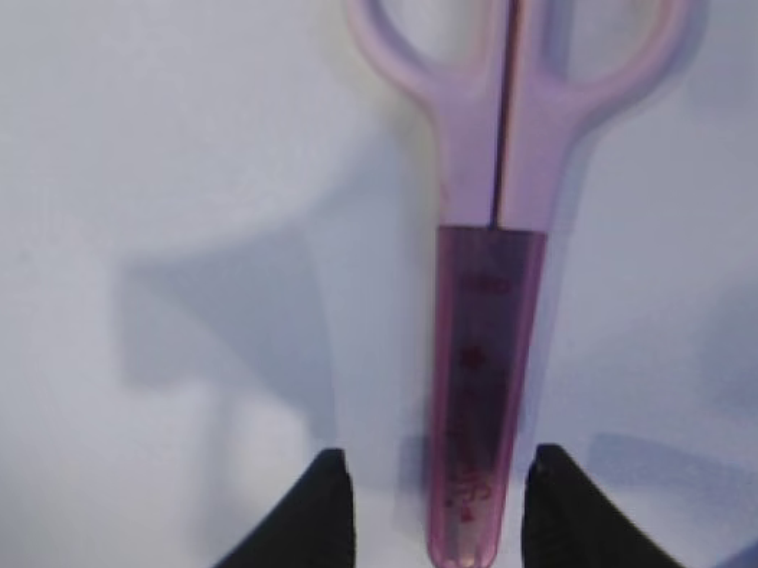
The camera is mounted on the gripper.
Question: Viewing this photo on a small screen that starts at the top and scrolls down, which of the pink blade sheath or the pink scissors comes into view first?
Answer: the pink scissors

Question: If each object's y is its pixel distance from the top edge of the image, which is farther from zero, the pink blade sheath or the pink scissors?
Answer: the pink blade sheath

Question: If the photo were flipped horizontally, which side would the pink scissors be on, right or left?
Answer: left

